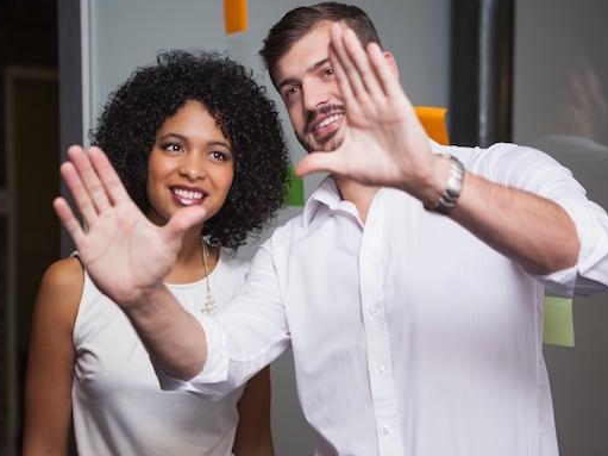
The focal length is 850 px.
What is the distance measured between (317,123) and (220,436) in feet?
2.22

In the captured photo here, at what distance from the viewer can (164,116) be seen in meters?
1.75

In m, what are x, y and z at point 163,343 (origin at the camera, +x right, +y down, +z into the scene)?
(-0.21, 0.17, 1.26)

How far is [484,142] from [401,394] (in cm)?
105

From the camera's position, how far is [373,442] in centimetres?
143

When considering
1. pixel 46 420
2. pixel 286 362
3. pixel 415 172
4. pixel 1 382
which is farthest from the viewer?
pixel 1 382

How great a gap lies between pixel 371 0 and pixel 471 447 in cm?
130

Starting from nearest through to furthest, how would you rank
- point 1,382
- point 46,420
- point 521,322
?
point 521,322 → point 46,420 → point 1,382

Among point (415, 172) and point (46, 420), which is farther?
point (46, 420)

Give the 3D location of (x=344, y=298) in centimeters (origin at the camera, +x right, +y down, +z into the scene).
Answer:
(7, 13, 152)

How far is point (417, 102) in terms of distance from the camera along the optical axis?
2346mm

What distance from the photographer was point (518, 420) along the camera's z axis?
141 centimetres

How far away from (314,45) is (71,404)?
865 millimetres

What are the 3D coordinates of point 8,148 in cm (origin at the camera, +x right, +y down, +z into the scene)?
(-180, -49, 516)

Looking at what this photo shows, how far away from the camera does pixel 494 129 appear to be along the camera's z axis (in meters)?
2.29

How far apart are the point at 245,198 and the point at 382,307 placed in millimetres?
563

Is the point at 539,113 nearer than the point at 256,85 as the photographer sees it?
No

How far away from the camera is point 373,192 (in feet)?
5.17

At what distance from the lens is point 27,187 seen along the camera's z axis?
5.60 meters

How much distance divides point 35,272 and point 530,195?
199 inches

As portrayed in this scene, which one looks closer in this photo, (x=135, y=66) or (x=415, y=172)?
(x=415, y=172)

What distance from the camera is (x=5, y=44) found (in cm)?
520

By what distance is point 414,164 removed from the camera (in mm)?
1116
